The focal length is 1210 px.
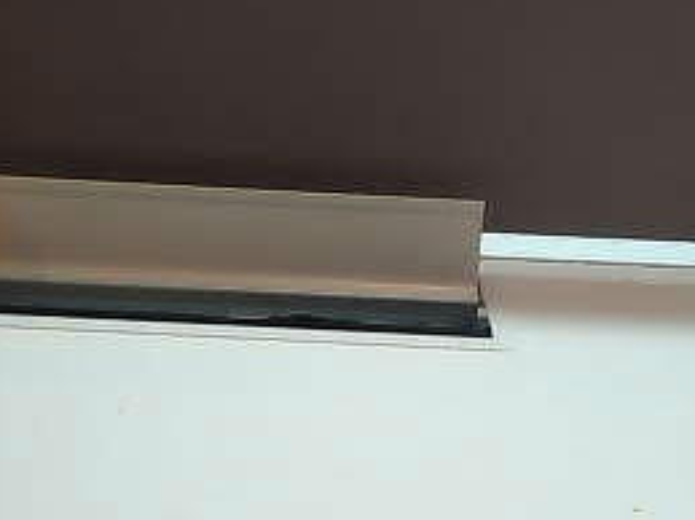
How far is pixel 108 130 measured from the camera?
80.4 centimetres

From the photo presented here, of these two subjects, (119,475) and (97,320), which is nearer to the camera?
(119,475)

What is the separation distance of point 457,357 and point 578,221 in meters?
0.190

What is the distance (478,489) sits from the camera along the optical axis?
54.7cm

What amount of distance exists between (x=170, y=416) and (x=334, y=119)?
0.272 metres

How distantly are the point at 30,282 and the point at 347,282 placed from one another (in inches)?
7.85

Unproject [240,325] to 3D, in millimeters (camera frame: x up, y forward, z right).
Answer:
(-39, 713, -63)

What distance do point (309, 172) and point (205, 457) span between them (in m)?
0.293

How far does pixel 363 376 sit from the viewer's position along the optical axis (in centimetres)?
65.3

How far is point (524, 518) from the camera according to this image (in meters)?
0.526

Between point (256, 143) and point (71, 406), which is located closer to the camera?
point (71, 406)

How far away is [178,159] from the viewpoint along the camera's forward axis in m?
0.811

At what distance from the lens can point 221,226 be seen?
2.587 ft

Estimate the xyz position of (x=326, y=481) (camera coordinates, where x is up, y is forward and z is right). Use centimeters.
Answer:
(-10.1, 54.9, -1.0)

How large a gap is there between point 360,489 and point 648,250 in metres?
0.398

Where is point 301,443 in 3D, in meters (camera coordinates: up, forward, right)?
(-0.089, 0.581, -0.022)

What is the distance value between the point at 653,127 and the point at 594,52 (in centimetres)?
6.5

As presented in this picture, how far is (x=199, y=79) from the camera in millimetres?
790

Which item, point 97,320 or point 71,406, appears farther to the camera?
point 97,320

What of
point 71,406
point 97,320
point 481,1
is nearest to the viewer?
point 71,406

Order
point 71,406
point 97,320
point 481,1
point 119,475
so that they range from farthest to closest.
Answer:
1. point 481,1
2. point 97,320
3. point 71,406
4. point 119,475

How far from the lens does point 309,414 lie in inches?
23.99

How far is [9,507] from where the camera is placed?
51.7 centimetres
